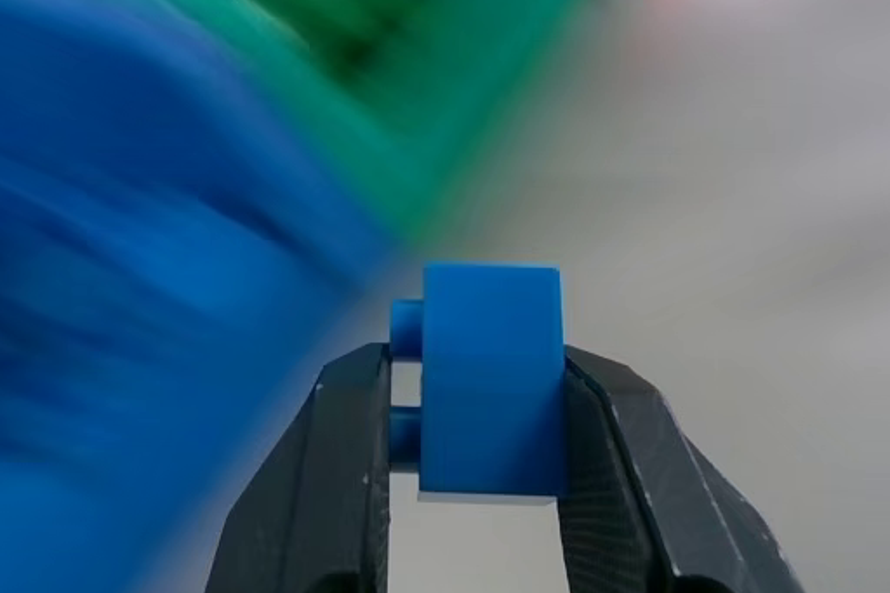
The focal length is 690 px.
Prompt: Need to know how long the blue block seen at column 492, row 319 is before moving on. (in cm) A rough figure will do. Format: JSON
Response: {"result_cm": 3}

